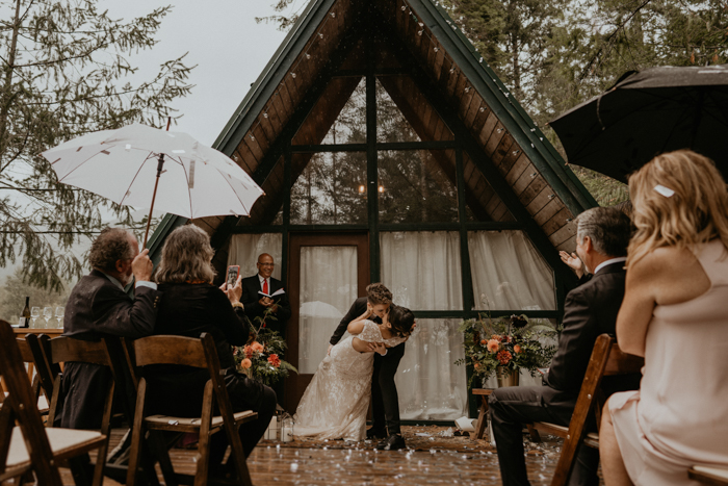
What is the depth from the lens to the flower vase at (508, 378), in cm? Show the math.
Opposite edges: (496, 376), (519, 376)
Actual span across the view ≈ 24.0 cm
Span in pixels = 519 − 496 = 23 px
Focal length ≈ 480 px
Depth = focal length × actual span / span in pixels = 480 × 24.0 / 23 = 500.9 cm
